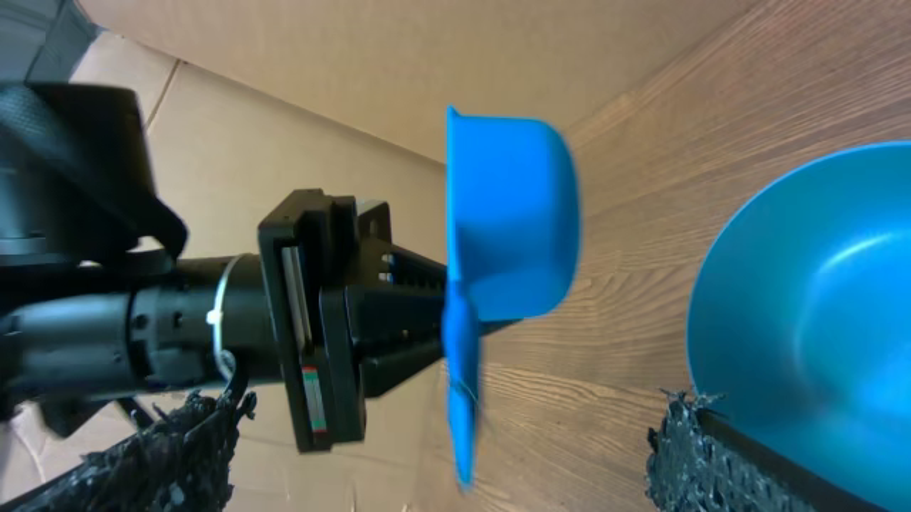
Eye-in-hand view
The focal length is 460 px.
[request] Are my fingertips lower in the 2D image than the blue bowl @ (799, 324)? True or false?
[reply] true
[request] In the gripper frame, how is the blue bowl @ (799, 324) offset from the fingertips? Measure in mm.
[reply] 212 right, then 85 down, then 166 forward
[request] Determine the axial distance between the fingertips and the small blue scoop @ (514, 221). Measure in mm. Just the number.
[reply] 74
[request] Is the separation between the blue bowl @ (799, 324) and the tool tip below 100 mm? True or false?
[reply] false
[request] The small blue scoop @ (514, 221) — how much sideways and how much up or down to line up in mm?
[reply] 21 right, then 16 up
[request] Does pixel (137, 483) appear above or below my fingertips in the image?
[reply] below
